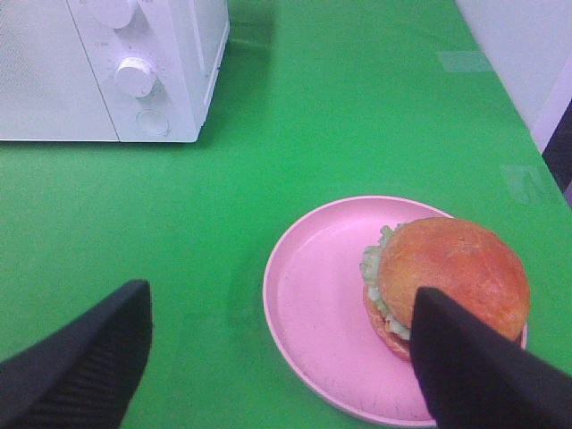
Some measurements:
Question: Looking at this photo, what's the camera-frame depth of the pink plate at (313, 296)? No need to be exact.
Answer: ~390 millimetres

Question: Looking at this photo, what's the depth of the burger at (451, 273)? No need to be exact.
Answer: ~284 millimetres

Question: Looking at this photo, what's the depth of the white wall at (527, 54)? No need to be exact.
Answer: ~564 millimetres

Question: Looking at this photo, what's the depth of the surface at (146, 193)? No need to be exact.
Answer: ~493 millimetres

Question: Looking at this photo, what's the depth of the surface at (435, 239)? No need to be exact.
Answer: ~301 millimetres

